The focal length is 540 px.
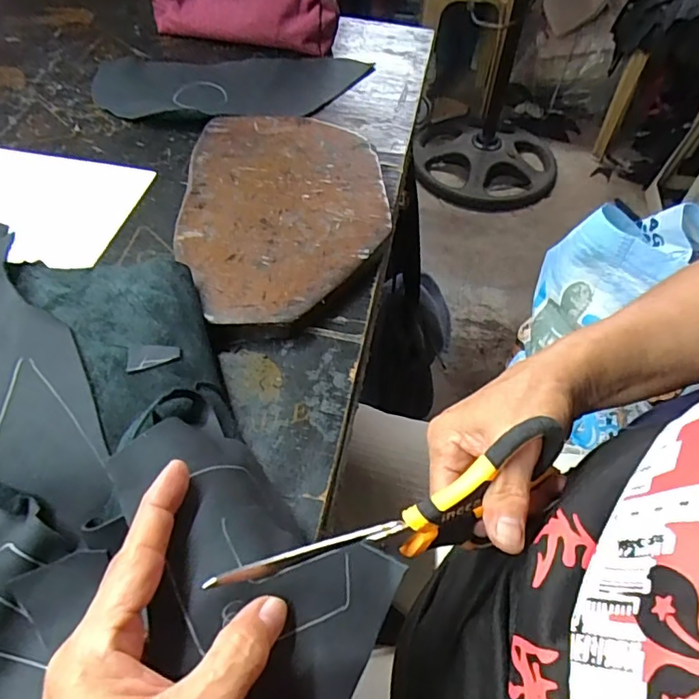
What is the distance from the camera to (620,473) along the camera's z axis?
0.26 metres

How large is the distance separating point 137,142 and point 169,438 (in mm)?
403

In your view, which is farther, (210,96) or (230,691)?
(210,96)

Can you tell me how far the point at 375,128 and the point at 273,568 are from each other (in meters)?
0.48

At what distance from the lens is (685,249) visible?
0.52 meters

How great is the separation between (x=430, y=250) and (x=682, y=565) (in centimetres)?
137.3

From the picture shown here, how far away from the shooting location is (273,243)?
439mm

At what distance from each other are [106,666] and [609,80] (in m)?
2.01

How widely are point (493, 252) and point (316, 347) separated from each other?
4.057 feet

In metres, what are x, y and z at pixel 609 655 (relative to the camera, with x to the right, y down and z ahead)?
(0.093, 0.110, 0.196)

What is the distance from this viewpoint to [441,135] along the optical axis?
1.80 metres

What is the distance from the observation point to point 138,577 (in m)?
0.21

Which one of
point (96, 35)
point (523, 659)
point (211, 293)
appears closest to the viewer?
point (523, 659)

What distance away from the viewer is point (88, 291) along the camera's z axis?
0.36 metres

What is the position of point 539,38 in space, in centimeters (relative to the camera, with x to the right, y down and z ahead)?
(57.9, -94.8, 165.9)

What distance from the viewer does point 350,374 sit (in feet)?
1.26

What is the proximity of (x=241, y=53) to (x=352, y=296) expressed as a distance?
433 mm

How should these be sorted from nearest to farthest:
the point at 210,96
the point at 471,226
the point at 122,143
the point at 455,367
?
1. the point at 122,143
2. the point at 210,96
3. the point at 455,367
4. the point at 471,226

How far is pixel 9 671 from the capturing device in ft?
0.84

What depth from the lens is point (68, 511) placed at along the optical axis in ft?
0.94

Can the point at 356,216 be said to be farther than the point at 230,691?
Yes

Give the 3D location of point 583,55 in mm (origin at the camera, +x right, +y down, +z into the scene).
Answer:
(716, -902, 1666)
